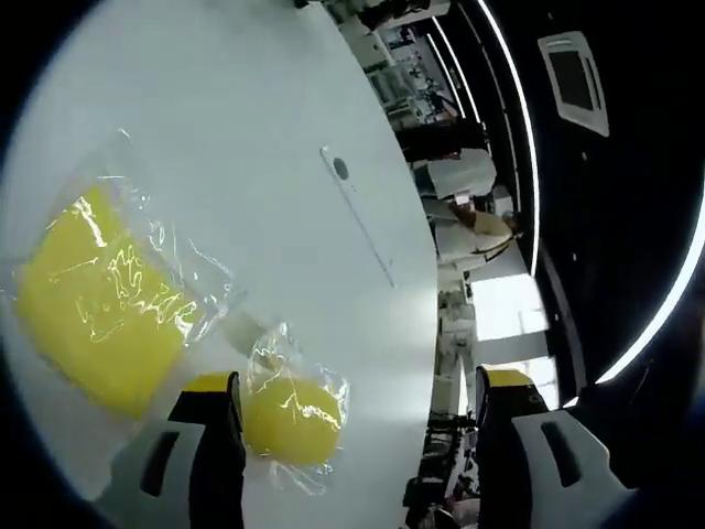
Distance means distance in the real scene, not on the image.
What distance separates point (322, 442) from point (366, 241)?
0.991 ft

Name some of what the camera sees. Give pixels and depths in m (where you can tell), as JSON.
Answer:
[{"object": "small yellow block", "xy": [289, 419], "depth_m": 0.134}, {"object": "white table", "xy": [277, 100], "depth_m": 0.226}, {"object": "large yellow block", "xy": [94, 304]}]

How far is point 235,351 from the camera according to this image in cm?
14.7

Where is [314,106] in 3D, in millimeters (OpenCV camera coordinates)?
(-67, -250, 305)

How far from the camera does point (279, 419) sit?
0.130 metres

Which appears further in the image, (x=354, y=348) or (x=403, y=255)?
(x=403, y=255)

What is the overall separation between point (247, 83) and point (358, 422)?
0.449 m

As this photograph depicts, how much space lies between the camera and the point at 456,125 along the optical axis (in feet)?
6.961

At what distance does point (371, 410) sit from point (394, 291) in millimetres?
241

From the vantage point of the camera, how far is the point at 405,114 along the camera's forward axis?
2.447 metres

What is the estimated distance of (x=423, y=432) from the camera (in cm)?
54.6

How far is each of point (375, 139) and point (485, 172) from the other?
1986 mm

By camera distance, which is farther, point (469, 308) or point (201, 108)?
point (469, 308)

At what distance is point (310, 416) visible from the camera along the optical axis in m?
0.149

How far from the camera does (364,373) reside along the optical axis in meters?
0.306

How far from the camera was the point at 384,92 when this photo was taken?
2305mm

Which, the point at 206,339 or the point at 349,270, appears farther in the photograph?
the point at 349,270

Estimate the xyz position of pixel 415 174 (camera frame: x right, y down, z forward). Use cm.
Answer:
(62.0, -94.1, 227.4)
